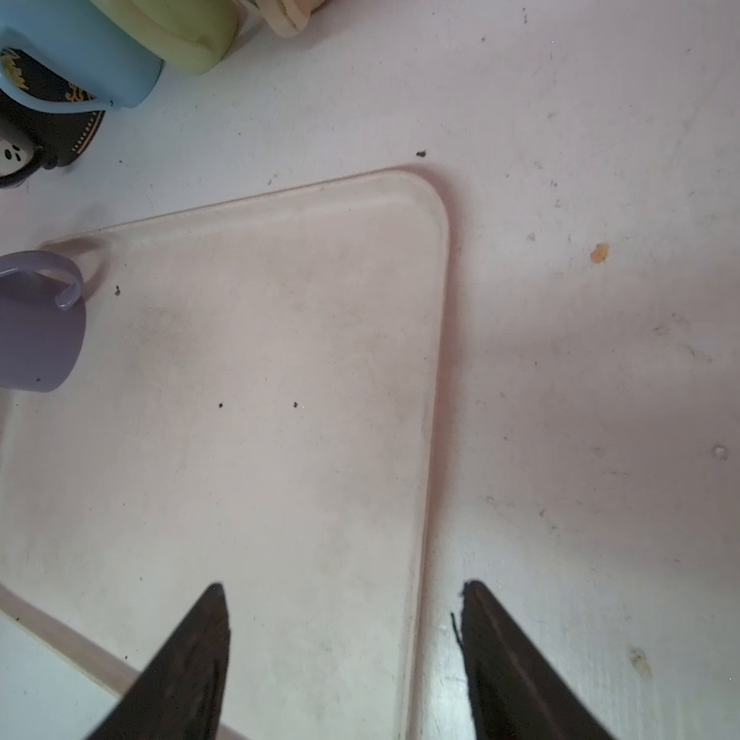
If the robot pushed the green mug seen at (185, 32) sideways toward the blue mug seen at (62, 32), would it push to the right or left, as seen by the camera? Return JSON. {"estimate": "left"}
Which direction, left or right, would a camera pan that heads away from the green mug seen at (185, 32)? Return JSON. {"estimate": "right"}
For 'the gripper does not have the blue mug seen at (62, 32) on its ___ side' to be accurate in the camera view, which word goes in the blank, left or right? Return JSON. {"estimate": "right"}
